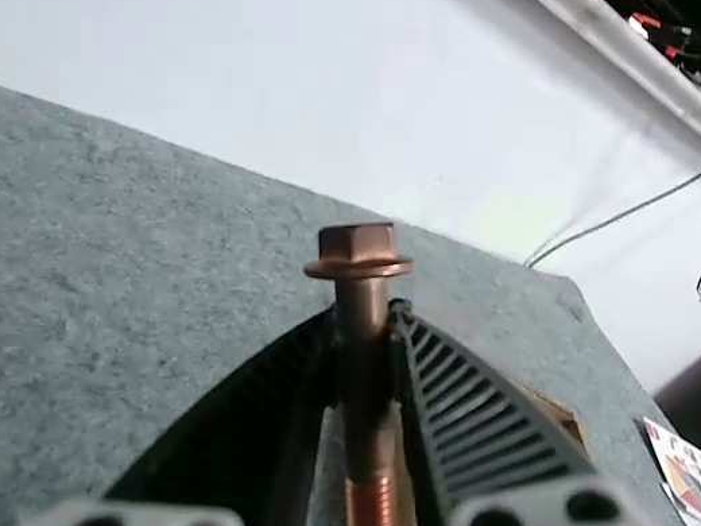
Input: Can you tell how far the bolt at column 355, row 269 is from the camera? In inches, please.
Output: About 4.2in
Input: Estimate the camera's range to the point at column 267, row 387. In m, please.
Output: About 0.107m
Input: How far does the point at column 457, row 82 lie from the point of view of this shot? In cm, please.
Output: About 50.2cm
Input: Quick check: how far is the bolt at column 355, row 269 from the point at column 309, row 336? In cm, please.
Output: About 2.1cm
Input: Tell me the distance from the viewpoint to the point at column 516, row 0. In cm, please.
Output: About 46.6cm
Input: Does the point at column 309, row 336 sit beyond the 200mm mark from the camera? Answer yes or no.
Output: No
